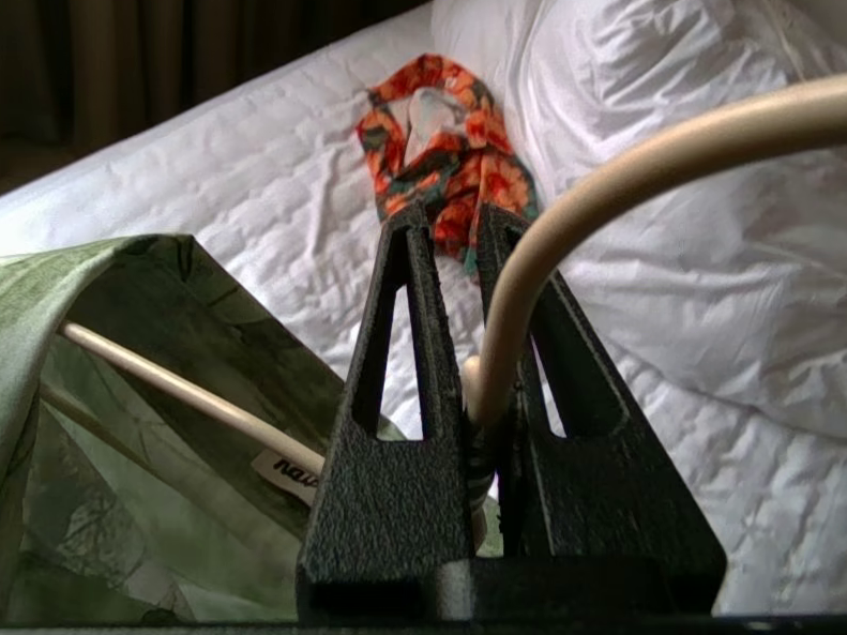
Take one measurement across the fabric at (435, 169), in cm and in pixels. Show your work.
Actual size ≈ 22.5 cm
Opposite edges: (375, 198), (506, 137)
Size in pixels = √((506 - 375)² + (198 - 137)²) = 145 px
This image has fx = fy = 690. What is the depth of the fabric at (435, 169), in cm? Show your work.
Distance = focal length · actual size / size in pixels = 690 · 22.5 / 145 = 107.1 cm
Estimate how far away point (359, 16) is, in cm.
216.1
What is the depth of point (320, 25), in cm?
207.2
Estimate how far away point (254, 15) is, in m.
1.89
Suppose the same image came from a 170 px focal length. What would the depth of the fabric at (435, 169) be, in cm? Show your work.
Distance = focal length · actual size / size in pixels = 170 · 22.5 / 145 = 26.4 cm
